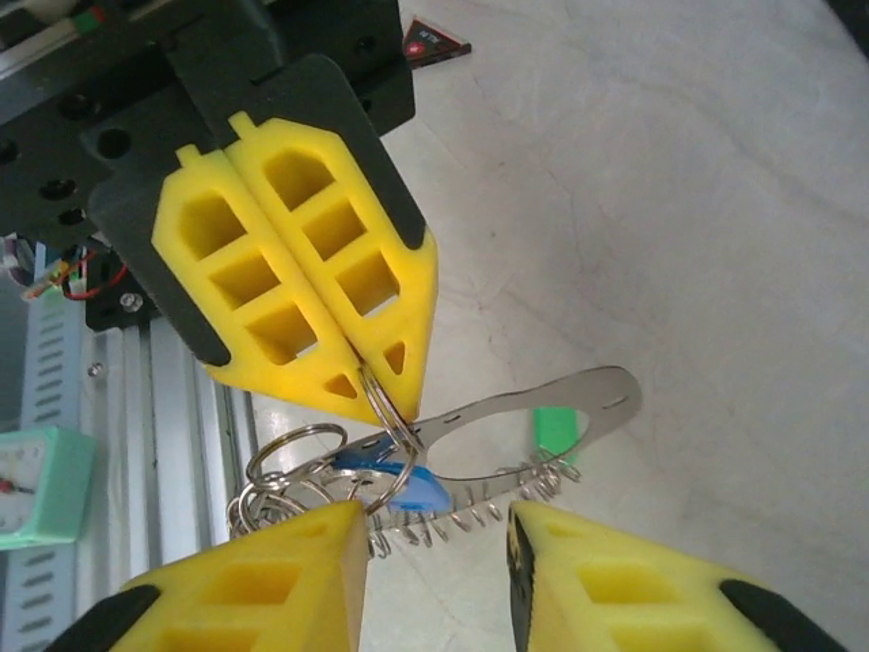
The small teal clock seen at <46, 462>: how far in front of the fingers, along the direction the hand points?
Estimated 6.2 in.
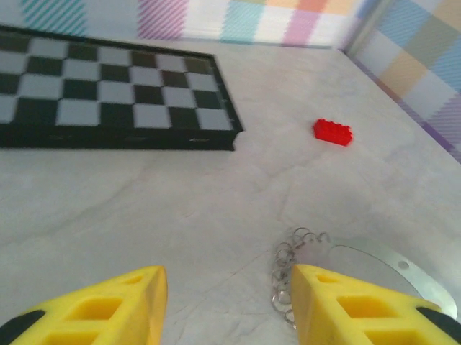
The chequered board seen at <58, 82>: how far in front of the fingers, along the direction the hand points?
Estimated 10.9 in.
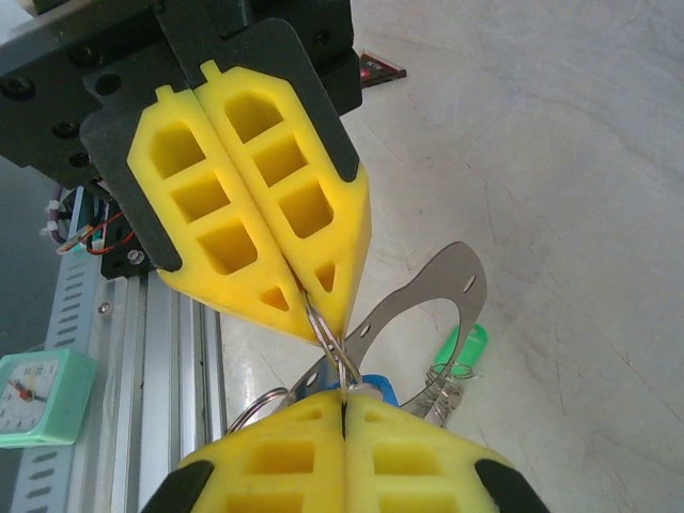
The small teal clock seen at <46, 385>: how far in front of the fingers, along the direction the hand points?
Estimated 5.9 in.
